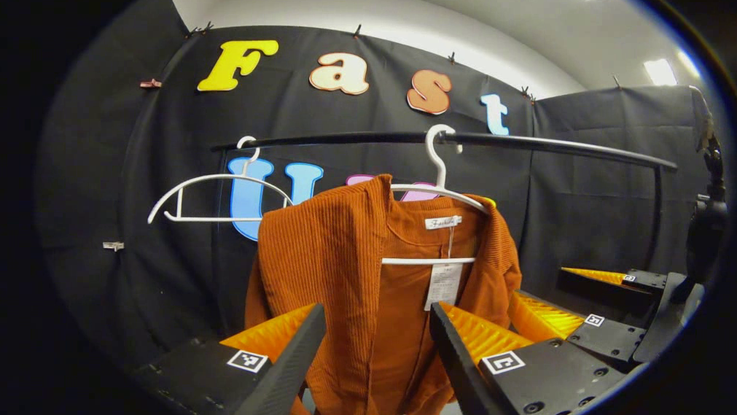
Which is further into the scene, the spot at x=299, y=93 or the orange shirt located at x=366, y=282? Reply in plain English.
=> Looking at the spot at x=299, y=93 and the orange shirt located at x=366, y=282, the one further back is the spot at x=299, y=93.
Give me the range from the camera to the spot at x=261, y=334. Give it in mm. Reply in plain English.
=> Looking through the camera, the spot at x=261, y=334 is about 98 millimeters away.
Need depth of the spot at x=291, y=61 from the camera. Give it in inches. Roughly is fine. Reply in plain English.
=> The distance from the camera to the spot at x=291, y=61 is 30 inches.
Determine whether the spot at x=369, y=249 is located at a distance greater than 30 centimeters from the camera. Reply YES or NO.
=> NO
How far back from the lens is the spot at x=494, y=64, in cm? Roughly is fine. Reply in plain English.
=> The spot at x=494, y=64 sits 119 centimeters from the camera.
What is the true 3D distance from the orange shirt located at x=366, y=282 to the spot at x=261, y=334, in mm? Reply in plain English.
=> The estimated distance from the spot at x=261, y=334 to the orange shirt located at x=366, y=282 is 122 millimeters.
